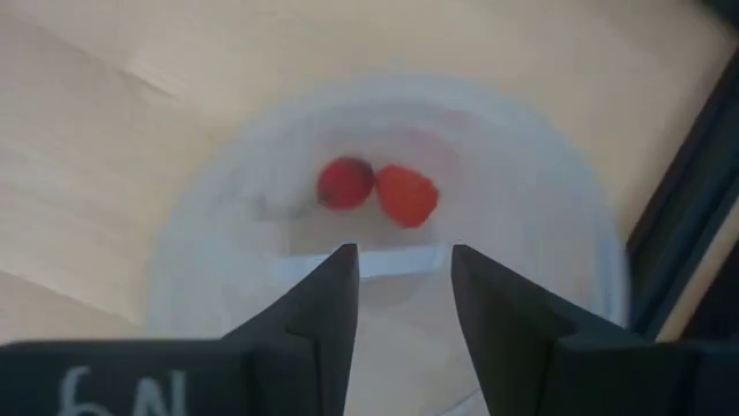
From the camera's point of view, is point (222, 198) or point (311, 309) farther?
point (222, 198)

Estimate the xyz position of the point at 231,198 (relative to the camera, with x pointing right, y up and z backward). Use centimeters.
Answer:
(-5.6, 0.3, -15.2)

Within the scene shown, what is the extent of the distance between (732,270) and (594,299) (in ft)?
0.236

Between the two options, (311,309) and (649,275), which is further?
(649,275)

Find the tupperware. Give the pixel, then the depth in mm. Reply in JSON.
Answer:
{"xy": [231, 230], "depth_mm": 153}

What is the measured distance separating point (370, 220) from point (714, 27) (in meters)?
0.179

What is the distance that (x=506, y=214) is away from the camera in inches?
6.63

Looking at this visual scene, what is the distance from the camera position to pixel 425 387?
17.5 centimetres

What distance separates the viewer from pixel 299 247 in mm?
158

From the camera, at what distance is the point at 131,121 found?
144 millimetres

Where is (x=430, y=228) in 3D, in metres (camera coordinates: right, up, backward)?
(0.027, -0.009, -0.165)

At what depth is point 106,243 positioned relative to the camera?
14.8 cm

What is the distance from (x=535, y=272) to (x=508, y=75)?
9.0 centimetres

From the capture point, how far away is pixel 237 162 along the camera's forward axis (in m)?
0.151

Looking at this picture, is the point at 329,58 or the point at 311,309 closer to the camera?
the point at 311,309

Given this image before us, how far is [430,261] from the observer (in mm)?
166

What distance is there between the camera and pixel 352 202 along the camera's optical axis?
156 mm

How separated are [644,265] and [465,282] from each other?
0.417 ft
